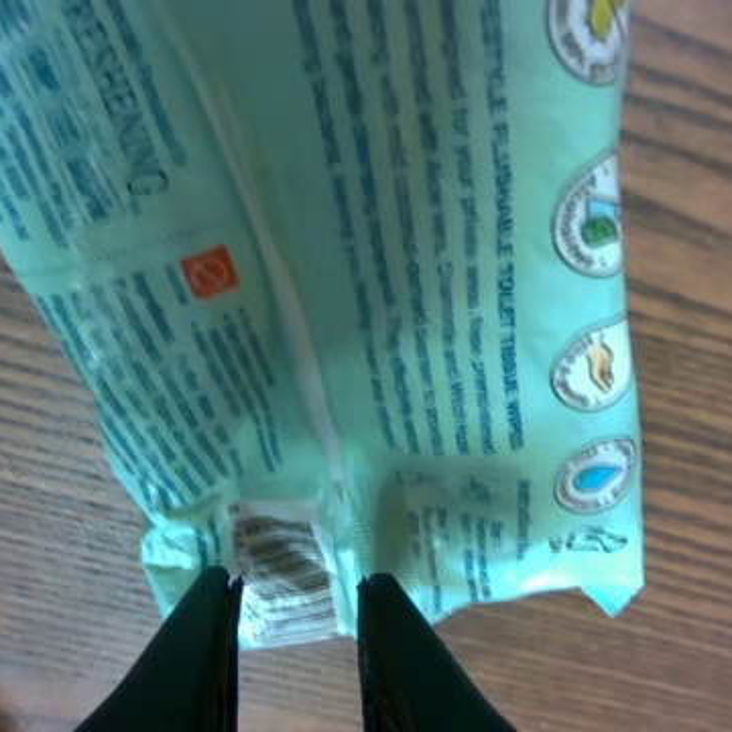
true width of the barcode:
14 mm.
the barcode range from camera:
108 mm.
